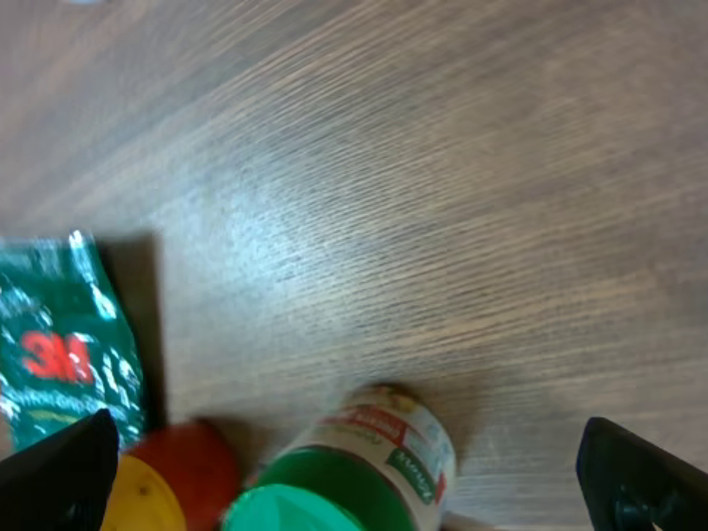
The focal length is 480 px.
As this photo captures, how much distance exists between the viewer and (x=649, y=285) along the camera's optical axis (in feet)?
0.574

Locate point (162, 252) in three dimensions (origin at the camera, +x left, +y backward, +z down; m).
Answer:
(0.107, -0.267, -0.007)

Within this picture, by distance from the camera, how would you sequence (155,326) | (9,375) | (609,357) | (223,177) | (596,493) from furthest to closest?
(9,375) → (155,326) → (223,177) → (609,357) → (596,493)

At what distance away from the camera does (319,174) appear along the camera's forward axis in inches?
8.67

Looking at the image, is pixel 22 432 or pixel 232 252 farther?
pixel 22 432

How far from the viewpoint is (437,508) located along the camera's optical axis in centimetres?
17.4

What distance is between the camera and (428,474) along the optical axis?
177 millimetres

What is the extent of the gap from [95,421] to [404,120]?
0.526 ft

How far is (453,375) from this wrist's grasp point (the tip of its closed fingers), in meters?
0.124

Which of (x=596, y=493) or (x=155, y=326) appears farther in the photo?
(x=155, y=326)

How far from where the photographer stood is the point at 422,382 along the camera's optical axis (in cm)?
21.7

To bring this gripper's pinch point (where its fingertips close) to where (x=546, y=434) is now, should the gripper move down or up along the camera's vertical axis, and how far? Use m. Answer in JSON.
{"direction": "down", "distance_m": 0.035}

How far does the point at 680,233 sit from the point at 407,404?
12.2 cm

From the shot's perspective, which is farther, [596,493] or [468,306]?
[468,306]

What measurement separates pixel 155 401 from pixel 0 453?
0.187m

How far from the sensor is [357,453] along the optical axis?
0.536 ft

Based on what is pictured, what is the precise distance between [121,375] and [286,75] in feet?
0.632

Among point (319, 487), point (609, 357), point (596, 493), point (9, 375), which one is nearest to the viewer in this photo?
point (596, 493)

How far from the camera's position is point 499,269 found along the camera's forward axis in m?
0.195

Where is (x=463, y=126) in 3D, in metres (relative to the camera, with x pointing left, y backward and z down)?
(-0.044, -0.192, -0.056)

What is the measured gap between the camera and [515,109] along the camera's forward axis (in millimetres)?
183

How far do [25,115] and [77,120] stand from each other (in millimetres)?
47

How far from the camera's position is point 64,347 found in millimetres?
292

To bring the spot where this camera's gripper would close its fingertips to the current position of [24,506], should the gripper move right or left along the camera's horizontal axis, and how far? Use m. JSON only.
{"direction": "left", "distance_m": 0.046}

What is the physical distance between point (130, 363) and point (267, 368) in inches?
3.39

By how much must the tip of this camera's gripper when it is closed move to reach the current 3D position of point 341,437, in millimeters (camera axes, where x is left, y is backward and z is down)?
(3, -76, 27)

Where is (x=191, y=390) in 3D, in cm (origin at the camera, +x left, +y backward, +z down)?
(9.4, -27.4, 7.2)
